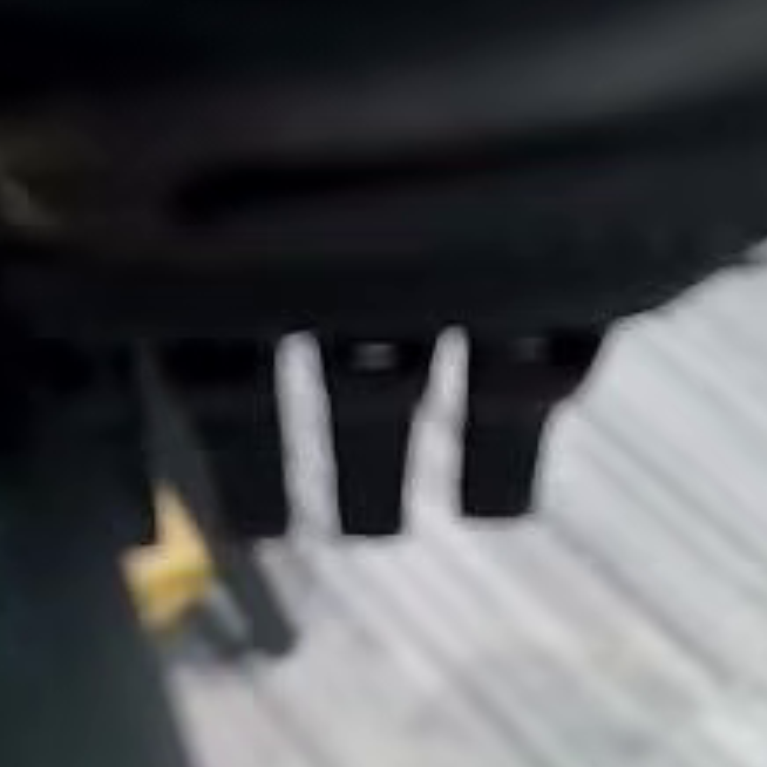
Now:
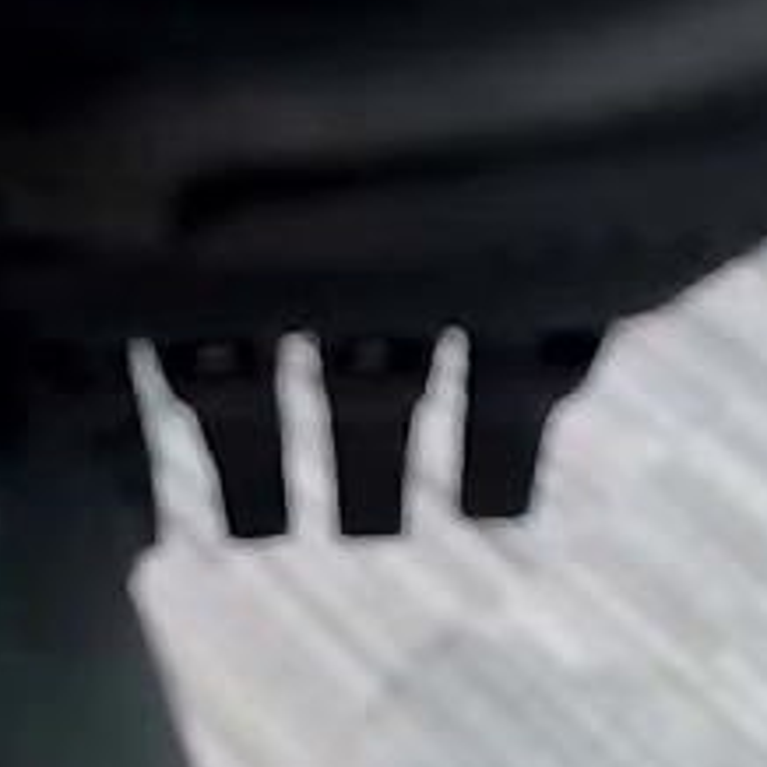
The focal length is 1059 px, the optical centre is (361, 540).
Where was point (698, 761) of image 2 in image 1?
out of view
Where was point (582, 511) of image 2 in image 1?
out of view
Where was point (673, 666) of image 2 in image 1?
out of view
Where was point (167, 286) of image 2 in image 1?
on the gripper
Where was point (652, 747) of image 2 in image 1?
out of view
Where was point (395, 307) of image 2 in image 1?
on the gripper
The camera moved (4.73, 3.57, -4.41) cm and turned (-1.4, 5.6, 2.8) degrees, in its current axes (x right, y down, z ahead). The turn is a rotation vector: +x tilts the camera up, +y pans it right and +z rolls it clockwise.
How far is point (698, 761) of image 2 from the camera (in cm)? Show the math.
Same point in image 1: out of view, so can't triangulate
Depth ≈ 62.4 cm
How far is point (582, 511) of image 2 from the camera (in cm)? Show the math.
Same point in image 1: out of view, so can't triangulate
Depth ≈ 69.4 cm
